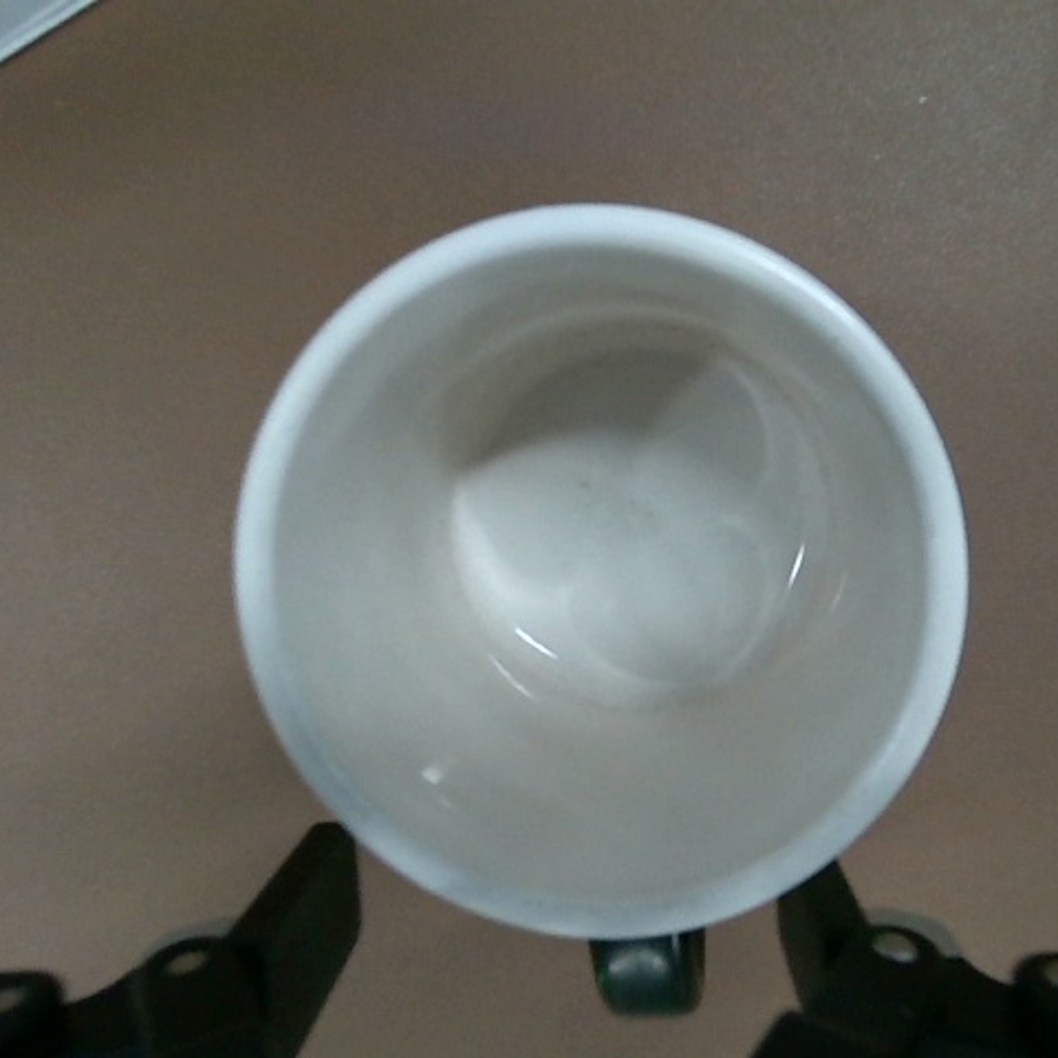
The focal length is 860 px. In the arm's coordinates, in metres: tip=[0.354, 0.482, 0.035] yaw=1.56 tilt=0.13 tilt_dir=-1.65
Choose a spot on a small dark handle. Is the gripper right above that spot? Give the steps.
Small dark handle: pixel (646, 970)
Where the gripper would land: (596, 771)
Offset right in the picture ≈ 0.017 m
Offset up in the picture ≈ -0.014 m
Picture right, in the arm's axes = (cos(yaw), sin(yaw)) = (cos(1.56), sin(1.56)) = (0.011, 1.000)
Picture up, in the arm's axes = (-sin(yaw), cos(yaw)) = (-1.000, 0.011)
Move = offset right · picture right + offset up · picture up = 0.017 · (0.011, 1.000) + (-0.014) · (-1.000, 0.011) = (0.014, 0.017) m
New position = tip + move = (0.354, 0.482) + (0.014, 0.017) = (0.368, 0.499) m
Length of the move = √(0.014² + 0.017²) = 0.022 m
Lined up (within 0.02 m)? 0.022 ≥ 0.02, so no
